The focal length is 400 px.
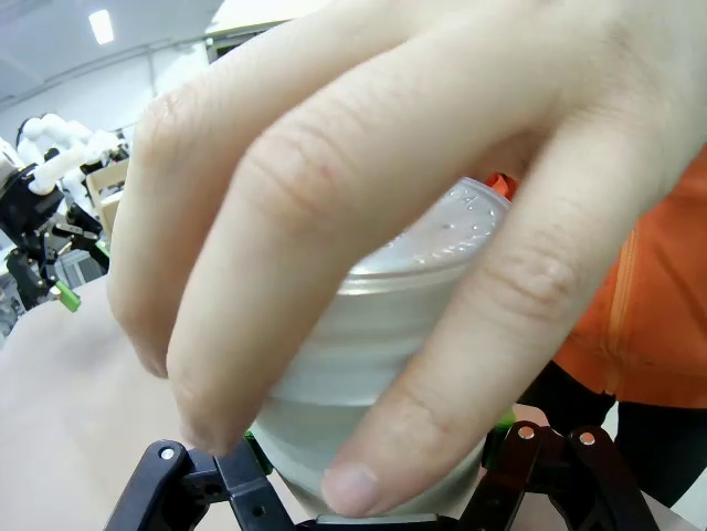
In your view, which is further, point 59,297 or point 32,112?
point 32,112

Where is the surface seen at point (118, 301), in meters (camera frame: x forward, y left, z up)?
(0.074, 0.049, -0.006)

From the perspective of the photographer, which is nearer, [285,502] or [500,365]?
[500,365]

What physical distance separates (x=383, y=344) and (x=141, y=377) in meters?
0.423

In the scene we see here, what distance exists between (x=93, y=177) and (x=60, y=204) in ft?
0.291

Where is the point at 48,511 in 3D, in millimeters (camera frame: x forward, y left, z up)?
(229, 266, -207)

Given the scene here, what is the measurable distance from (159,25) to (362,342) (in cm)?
585.2

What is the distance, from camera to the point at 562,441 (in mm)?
99

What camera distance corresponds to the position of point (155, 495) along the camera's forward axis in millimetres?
81

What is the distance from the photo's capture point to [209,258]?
0.060 meters

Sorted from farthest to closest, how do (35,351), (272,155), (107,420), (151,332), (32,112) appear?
(32,112) > (35,351) > (107,420) > (151,332) > (272,155)

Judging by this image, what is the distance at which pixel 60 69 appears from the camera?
4.015 m

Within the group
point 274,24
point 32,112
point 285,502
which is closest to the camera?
point 285,502

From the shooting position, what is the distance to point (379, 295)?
0.072 m

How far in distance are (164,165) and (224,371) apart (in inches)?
1.47

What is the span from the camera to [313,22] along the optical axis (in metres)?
0.066

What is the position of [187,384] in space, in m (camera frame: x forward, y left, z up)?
(0.064, 0.029, -0.019)

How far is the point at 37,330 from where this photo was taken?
1.890ft

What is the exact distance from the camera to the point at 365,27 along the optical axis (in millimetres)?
64

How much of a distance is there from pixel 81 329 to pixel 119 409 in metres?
0.281

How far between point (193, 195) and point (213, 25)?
21.794 ft

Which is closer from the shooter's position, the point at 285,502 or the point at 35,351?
the point at 285,502

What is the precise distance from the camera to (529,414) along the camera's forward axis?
0.269 meters
